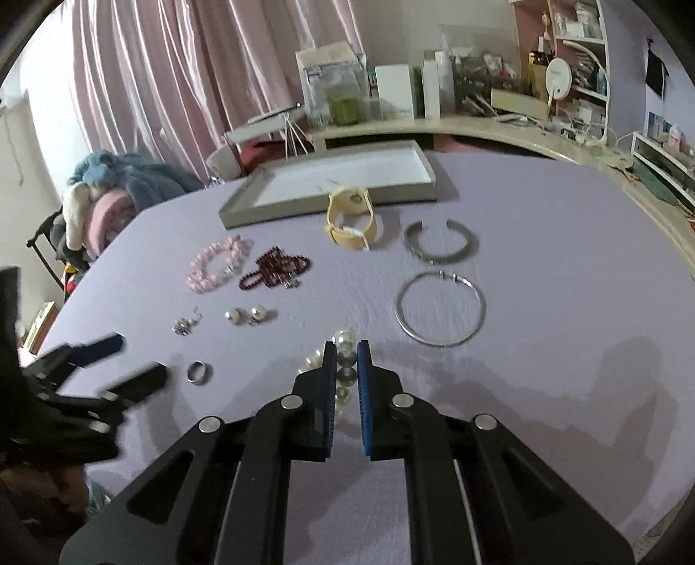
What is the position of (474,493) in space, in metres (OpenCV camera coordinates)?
(0.032, 0.052, 0.045)

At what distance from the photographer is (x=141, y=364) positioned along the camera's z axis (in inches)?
8.18

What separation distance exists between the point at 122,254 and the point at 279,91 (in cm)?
87.2

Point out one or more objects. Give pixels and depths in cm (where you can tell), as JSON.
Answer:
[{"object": "table", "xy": [564, 260], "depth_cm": 20.5}, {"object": "white floor", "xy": [384, 168], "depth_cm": 40.4}, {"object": "cluttered shelf", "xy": [478, 121], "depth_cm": 66.2}, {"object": "white pearl bracelet", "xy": [342, 339]}, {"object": "silver cuff", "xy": [441, 245], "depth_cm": 25.2}, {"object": "thin silver bangle", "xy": [439, 313]}]

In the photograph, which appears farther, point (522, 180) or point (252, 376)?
point (522, 180)

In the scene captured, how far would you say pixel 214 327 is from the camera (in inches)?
8.98

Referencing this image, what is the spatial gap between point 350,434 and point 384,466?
0.029 metres

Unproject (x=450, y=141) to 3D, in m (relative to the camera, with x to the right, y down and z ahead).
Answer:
(0.303, -0.413, 0.666)

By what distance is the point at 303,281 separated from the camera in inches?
9.87

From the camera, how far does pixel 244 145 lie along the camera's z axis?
94.2 cm

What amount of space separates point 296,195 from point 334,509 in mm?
384

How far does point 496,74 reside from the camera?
2.227ft

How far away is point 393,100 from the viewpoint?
68.8cm

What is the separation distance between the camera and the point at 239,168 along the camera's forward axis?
2.429ft

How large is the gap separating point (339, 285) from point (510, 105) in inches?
37.09

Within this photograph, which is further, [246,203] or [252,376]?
[246,203]

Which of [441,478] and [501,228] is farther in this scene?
[501,228]

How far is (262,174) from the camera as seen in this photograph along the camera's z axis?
0.471 metres
